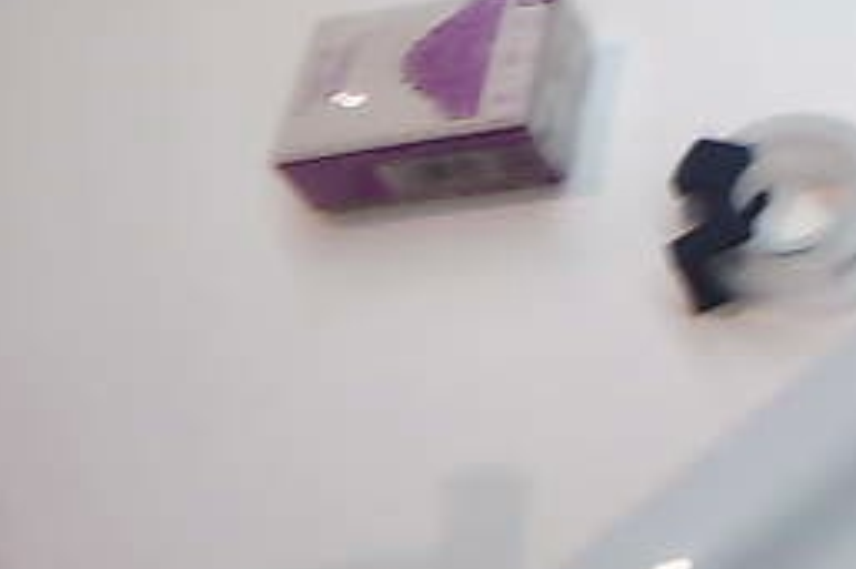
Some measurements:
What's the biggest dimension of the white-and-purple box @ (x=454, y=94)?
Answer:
81 millimeters
